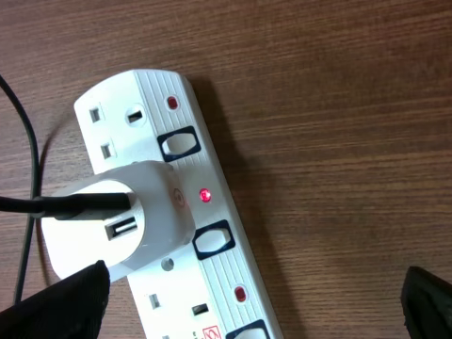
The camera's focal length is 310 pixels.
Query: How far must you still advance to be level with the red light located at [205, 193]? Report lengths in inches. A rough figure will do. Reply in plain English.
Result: Moving straight along its axis, the tool tip reaches the level of the red light located at [205, 193] after 3 inches.
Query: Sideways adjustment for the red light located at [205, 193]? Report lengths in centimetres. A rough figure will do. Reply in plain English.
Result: Seen from the wrist camera, the red light located at [205, 193] is offset from the fingertips by 3 centimetres left.
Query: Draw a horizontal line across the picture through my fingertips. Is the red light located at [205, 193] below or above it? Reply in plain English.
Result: The red light located at [205, 193] appears above the fingertips in the picture.
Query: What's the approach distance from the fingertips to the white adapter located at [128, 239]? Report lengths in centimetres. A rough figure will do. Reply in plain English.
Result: The forward offset of the white adapter located at [128, 239] from the gripper's fingertips along the approach axis is 3 centimetres.
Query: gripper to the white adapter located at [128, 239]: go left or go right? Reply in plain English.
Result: Relative to my fingers, the white adapter located at [128, 239] is on my left.
